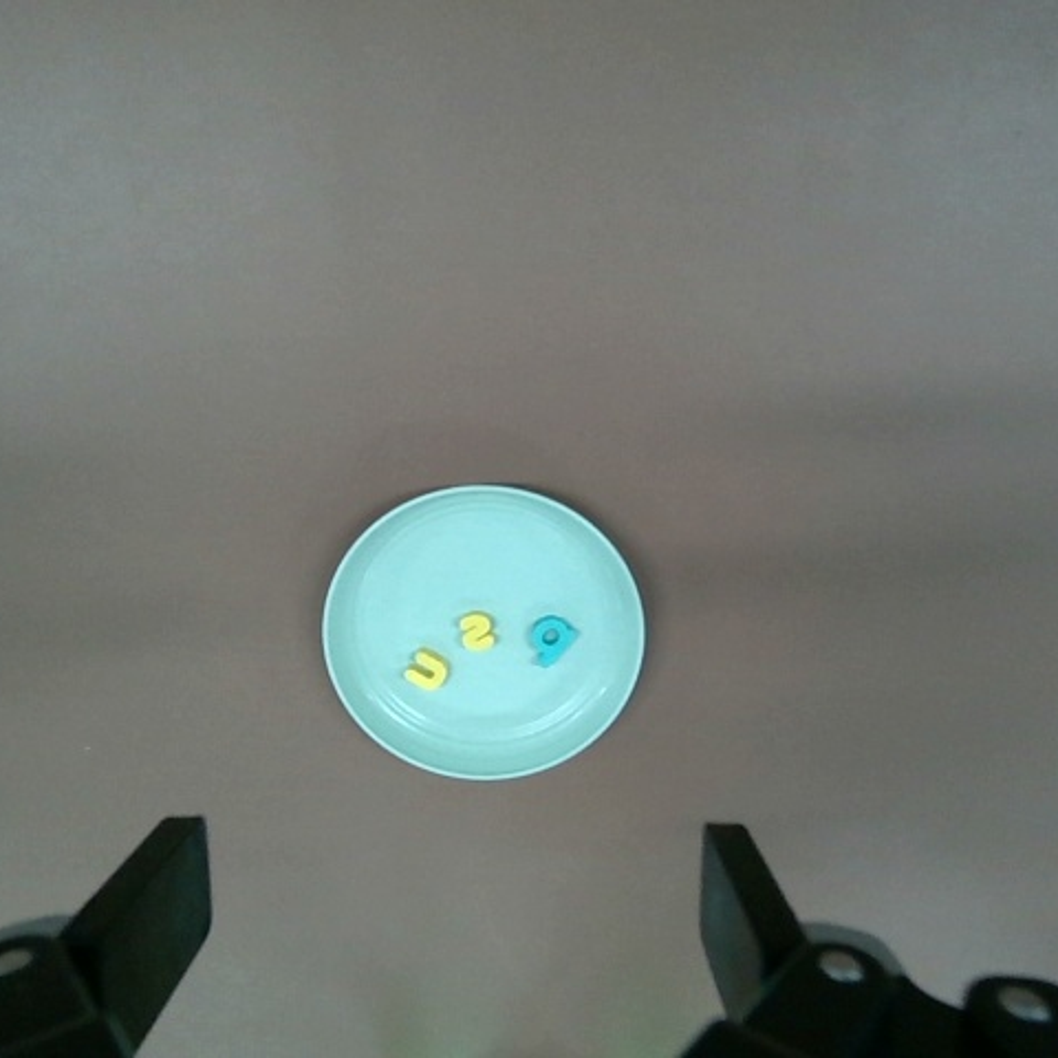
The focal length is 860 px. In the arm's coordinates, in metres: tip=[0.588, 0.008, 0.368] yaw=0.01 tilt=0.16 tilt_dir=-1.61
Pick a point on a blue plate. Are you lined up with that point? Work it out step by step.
Blue plate: pixel (481, 616)
Going straight down, the gripper lands at: (498, 466)
Offset right in the image ≈ -0.013 m
Offset up in the image ≈ -0.096 m
Image right, in the arm's axes = (cos(yaw), sin(yaw)) = (cos(0.01), sin(0.01)) = (1.000, 0.010)
Image up, in the arm's axes = (-sin(yaw), cos(yaw)) = (-0.010, 1.000)
Move = offset right × image right + offset up × image up = -0.013 × (1.000, 0.010) + (-0.096) × (-0.010, 1.000) = (-0.012, -0.096) m
New position = tip + move = (0.588, 0.008) + (-0.012, -0.096) = (0.576, -0.088) m
Distance to move = √((-0.012)² + (-0.096)²) = 0.097 m
Lined up (within 0.02 m)? 0.097 ≥ 0.02, so no
